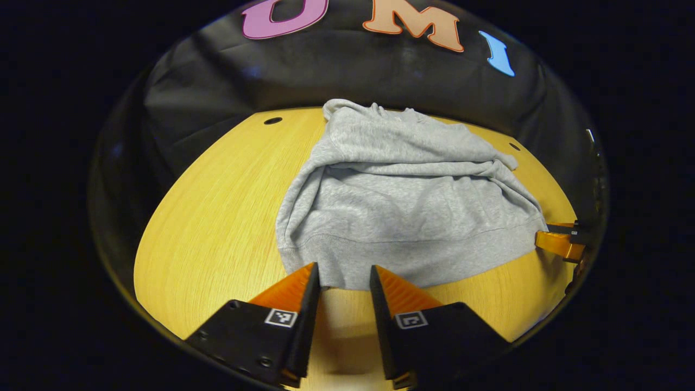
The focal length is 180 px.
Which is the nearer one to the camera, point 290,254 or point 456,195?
point 290,254

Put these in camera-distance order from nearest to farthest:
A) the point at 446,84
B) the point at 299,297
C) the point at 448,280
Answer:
the point at 299,297 → the point at 448,280 → the point at 446,84

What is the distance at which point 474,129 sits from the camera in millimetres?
441

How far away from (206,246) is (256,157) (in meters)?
0.20

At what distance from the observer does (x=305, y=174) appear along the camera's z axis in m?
0.17

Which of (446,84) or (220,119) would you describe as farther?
(220,119)

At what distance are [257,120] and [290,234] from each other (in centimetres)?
47.6

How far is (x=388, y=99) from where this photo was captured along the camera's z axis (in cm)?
43.4

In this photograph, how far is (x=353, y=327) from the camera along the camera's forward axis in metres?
0.10

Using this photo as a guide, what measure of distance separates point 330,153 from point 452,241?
17.1 cm

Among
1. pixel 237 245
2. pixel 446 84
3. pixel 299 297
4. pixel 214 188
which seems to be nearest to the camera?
pixel 299 297

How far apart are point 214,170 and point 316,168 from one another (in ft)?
0.74

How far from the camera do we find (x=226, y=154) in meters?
0.29

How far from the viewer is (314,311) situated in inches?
3.47

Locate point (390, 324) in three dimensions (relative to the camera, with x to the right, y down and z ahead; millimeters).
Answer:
(21, 68, 61)

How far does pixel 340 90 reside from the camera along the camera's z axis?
0.42 metres

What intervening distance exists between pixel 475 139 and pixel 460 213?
262mm

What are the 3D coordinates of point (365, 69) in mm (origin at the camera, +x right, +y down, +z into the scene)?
(50, -412, 352)

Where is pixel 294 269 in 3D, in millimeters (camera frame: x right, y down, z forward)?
(-46, 69, 134)

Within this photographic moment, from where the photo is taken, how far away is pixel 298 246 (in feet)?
0.49

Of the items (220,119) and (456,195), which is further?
(220,119)

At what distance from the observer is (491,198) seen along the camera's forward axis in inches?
7.62

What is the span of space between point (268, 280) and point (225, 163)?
26.4 cm
